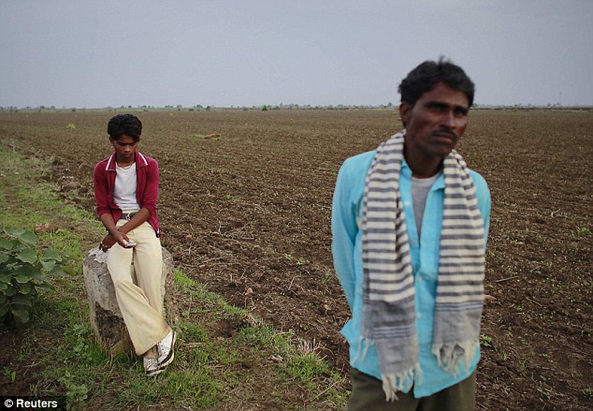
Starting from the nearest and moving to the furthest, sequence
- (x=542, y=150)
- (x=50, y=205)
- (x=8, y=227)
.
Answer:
(x=8, y=227) < (x=50, y=205) < (x=542, y=150)

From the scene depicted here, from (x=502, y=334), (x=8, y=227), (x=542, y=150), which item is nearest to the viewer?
(x=502, y=334)

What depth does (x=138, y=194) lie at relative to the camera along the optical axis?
133 inches

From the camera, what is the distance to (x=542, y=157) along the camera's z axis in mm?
14305

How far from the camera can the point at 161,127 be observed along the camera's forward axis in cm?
3111

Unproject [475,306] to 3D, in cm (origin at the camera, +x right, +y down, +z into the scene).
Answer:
(70, 39, 172)

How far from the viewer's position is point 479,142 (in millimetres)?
18672

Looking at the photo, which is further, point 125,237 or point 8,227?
point 8,227

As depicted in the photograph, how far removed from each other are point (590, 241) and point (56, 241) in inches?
296

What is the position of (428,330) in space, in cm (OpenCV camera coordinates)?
(50, 48, 169)

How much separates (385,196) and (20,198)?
895 cm

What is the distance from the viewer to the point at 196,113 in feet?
240

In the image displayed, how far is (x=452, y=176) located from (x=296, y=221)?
220 inches

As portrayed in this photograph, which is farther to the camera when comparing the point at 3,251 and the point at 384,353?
the point at 3,251

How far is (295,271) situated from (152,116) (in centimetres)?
5763

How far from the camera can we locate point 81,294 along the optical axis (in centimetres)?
431

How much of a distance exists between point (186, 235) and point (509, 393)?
4.60 metres

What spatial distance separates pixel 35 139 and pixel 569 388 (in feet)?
78.3

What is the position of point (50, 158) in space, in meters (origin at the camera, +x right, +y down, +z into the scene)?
(-8.03, -1.52, 14.41)

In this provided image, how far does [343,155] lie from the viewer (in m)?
15.0

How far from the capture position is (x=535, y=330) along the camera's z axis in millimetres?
4168

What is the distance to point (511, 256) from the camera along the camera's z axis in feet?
19.1

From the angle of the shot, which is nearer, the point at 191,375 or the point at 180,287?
the point at 191,375
